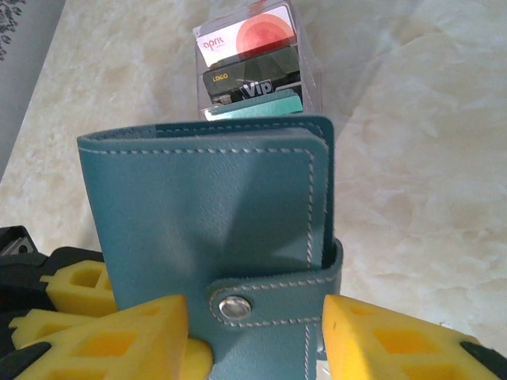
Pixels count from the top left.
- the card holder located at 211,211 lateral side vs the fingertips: left
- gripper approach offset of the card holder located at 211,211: 7 millimetres
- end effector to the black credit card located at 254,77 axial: 218 millimetres
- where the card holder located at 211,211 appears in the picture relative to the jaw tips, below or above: above
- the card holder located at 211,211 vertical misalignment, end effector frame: 30 millimetres up
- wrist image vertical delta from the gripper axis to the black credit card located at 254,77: 46 millimetres up
